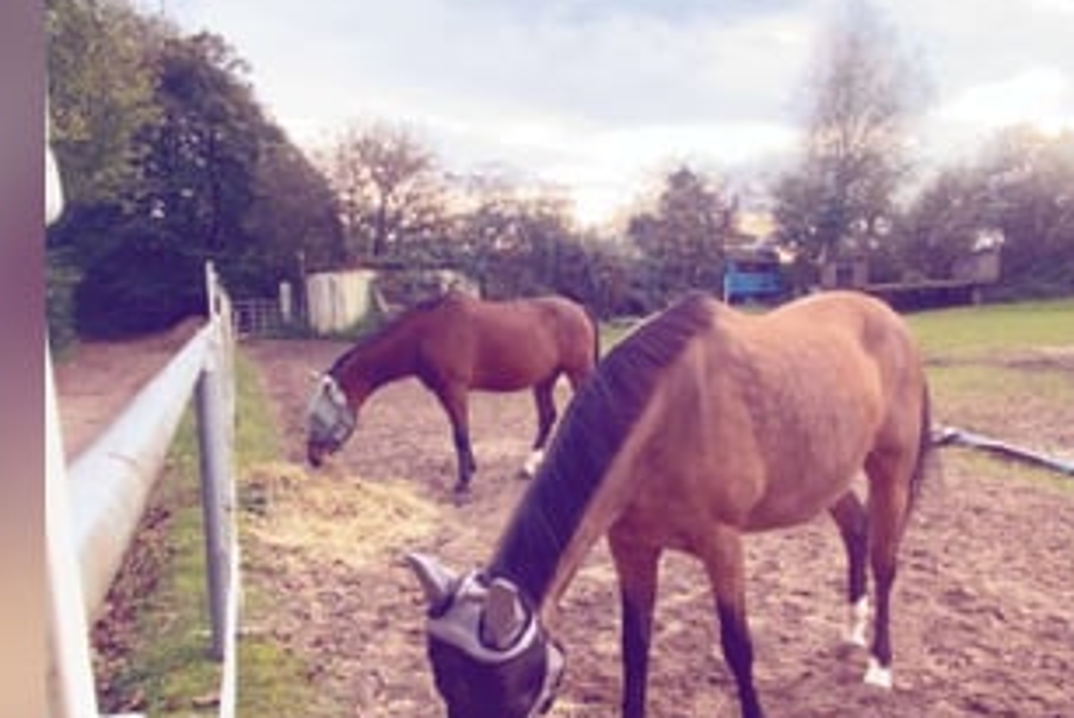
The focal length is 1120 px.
How wide is the fence post near (218, 464), for grasping purposes (feet)?
about 0.3 ft

distance the horse near (687, 492) and the fence post near (218, 464)
I need it in feet.
about 5.0 ft

Quick question, how long is the fence post near (218, 464) (feet)?
about 3.9 ft

Compute the depth of the fence post near (218, 464) in camera coordinates. I need it in feet.
about 11.1 ft

